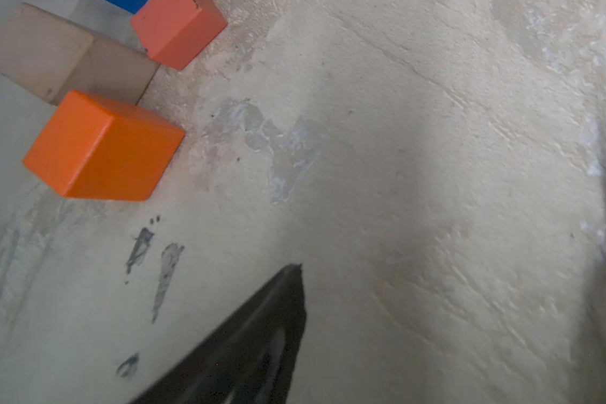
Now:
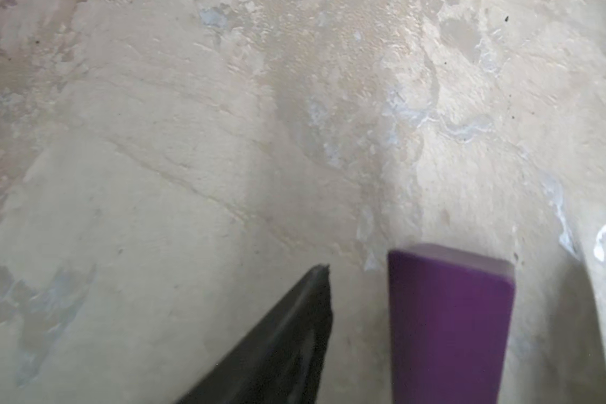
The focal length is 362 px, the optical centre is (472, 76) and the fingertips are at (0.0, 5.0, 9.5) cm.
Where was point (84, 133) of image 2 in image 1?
[313, 6]
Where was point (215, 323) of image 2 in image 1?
[439, 190]
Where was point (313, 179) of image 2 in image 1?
[531, 80]
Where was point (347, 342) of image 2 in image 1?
[569, 235]
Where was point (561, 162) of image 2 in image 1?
out of view
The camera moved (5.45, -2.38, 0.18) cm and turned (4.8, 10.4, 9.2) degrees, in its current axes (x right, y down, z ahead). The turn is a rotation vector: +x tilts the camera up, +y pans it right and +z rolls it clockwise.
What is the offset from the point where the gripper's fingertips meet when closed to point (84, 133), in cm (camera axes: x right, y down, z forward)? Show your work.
Same point in image 1: (313, 6)
Lens distortion: small
With the camera's turn undone = (313, 6) rotated by (-4.8, -10.4, -9.2) degrees = (221, 66)
Shift in x = 221 - 84 = 137 px
Pixels from centre = 221 - 472 = -251 px
Depth = (focal length * move right - pixels from centre * move ahead) / shift = (362 * 5.45 - (-251) * 0.18) / 137 = (1972.9 - (-45.18)) / 137 = 2018.08 / 137 = 14.7 cm
Right of the camera = (x - centre x) * depth / focal length = (84 - 472) * 14.7 / 362 = -15.8 cm
Down from the camera = (y - centre y) * depth / focal length = (133 - 76) * 14.7 / 362 = 2.3 cm
Offset = (right, down, depth) - fingertips = (-15.8, 2.3, 14.7) - (0.0, 5.0, 9.5) = (-15.8, -2.7, 5.2) cm
Would the fingertips close on that exact spot? no
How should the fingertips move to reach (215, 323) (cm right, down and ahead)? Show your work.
Same point in image 1: (439, 190)
Lens distortion: small
With the camera's turn undone = (439, 190) rotated by (-4.8, -10.4, -9.2) degrees = (392, 238)
Shift in x = 392 - 215 = 177 px
Pixels from centre = 392 - 472 = -80 px
Depth = (focal length * move right - pixels from centre * move ahead) / shift = (362 * 5.45 - (-80) * 0.18) / 177 = (1972.9 - (-14.4)) / 177 = 1987.3 / 177 = 11.2 cm
Right of the camera ≈ -8.0 cm
Down from the camera ≈ 7.2 cm
Offset = (right, down, depth) - fingertips = (-8.0, 7.2, 11.2) - (0.0, 5.0, 9.5) = (-8.0, 2.2, 1.7) cm
Would the fingertips close on that exact spot? no
